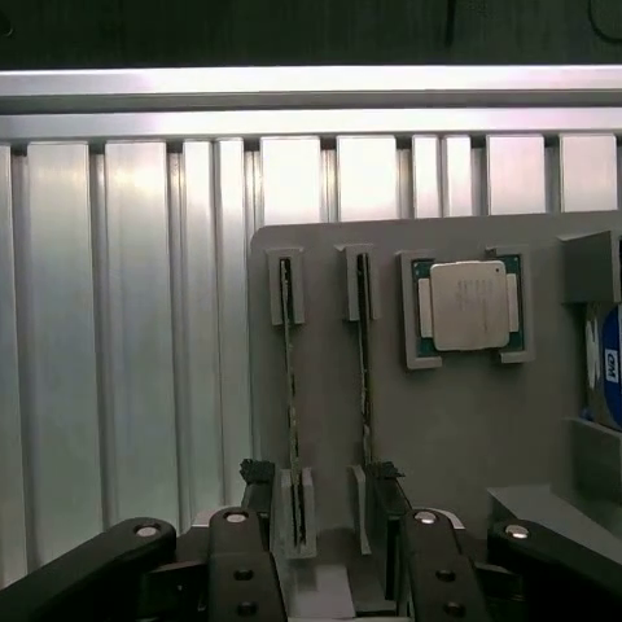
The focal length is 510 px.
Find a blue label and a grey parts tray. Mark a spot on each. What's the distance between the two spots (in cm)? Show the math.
Blue label: pixel (609, 342), depth ≈ 23.9 cm
Grey parts tray: pixel (469, 424), depth ≈ 26.2 cm
Offset in the image plane ≈ 7.3 cm
Depth offset = 26.2 - 23.9 = 2.3 cm
Straight-line distance = √(offset in the image plane² + depth offset²) = √(7.3² + 2.3²) = 7.7 cm
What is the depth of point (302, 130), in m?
0.27
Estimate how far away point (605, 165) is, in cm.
27.1
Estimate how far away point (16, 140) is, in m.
0.26
